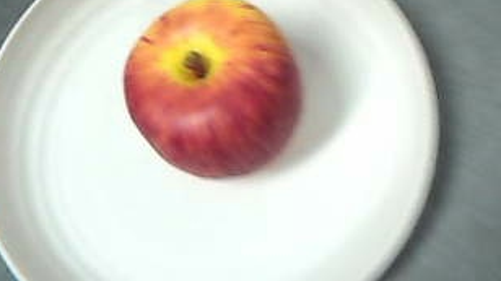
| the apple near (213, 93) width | 6.5 centimetres |
